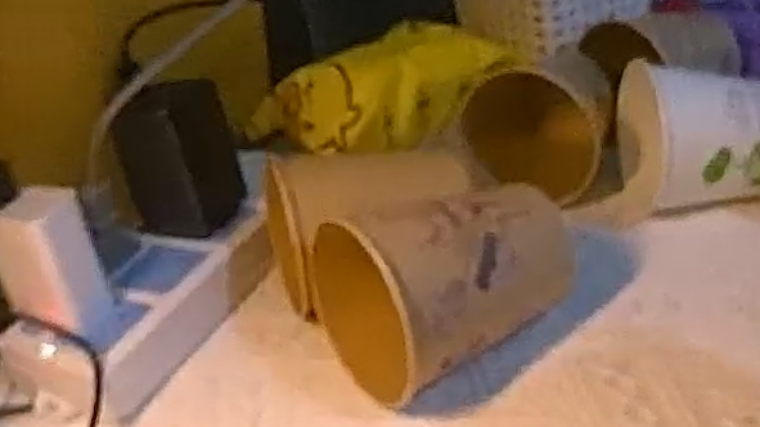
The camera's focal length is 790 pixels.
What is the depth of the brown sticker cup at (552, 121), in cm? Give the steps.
Physical span ≈ 6.8 cm
Edges: (471, 91), (604, 140)
Span in the image = √((604 - 471)² + (140 - 91)²) = 142 px
Depth = focal length · physical span / span in the image = 790 · 6.8 / 142 = 37.8 cm
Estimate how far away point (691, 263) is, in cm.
32.1
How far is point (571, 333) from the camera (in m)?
0.30
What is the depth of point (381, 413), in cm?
28.6
